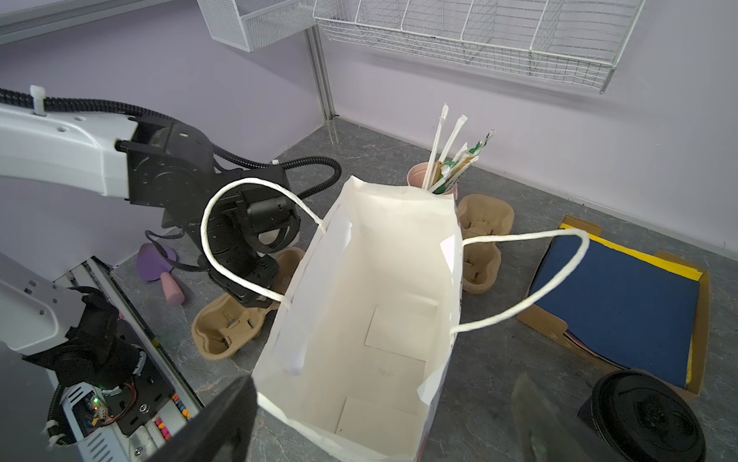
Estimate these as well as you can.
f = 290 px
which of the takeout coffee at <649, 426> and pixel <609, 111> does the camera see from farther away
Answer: pixel <609, 111>
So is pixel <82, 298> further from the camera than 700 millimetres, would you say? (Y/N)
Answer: N
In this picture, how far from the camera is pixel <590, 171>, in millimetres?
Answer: 589 millimetres
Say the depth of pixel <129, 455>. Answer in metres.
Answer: 0.420 metres
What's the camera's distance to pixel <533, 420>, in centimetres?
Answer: 7.5 centimetres
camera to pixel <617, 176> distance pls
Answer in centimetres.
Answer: 56.1 centimetres
